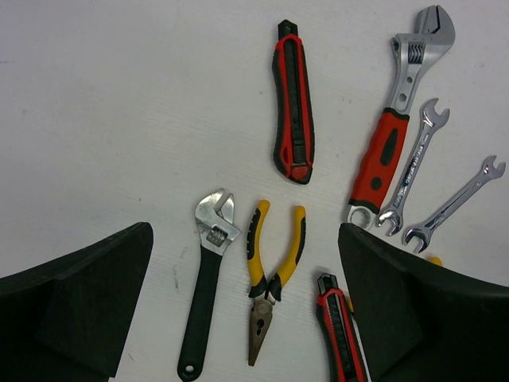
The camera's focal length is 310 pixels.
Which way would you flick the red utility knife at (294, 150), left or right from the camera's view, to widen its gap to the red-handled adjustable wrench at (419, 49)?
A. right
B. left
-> B.
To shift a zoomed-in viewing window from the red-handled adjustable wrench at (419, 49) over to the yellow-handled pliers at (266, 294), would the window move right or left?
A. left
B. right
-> A.
